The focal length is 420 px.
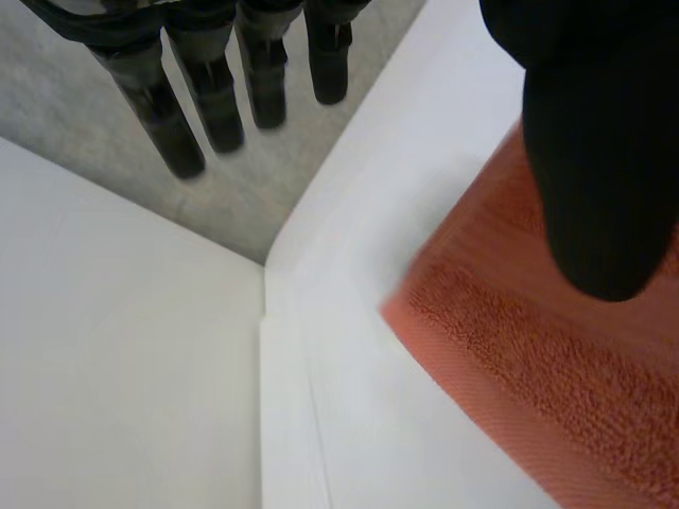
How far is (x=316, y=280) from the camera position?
1.242ft

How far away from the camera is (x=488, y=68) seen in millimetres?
285

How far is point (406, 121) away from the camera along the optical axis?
369 mm

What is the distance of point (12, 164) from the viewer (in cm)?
45.7

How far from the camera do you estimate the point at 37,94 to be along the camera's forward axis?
1.594 feet

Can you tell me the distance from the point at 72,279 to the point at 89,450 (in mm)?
175

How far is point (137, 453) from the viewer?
0.864 feet

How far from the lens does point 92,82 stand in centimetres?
49.0

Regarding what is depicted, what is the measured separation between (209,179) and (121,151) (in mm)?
112

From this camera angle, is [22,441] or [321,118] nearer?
[22,441]

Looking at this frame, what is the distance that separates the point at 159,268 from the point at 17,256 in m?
0.128

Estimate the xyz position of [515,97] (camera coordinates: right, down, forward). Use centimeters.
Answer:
(10.1, -9.4, 24.0)

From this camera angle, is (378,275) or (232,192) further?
(232,192)

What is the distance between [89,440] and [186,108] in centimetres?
40.0

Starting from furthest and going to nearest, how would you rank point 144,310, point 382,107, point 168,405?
point 382,107 → point 144,310 → point 168,405

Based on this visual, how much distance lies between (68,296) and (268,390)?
187 mm

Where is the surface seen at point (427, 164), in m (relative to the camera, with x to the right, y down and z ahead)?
(0.062, -0.066, 0.296)

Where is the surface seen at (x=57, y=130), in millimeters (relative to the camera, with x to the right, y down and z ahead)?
(-347, -156, 506)

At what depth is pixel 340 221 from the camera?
40.0 centimetres

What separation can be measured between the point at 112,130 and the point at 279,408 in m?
0.415

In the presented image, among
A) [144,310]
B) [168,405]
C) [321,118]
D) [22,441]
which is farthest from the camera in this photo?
[321,118]

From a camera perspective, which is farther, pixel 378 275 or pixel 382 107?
pixel 382 107

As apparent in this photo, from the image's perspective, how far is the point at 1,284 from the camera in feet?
1.061
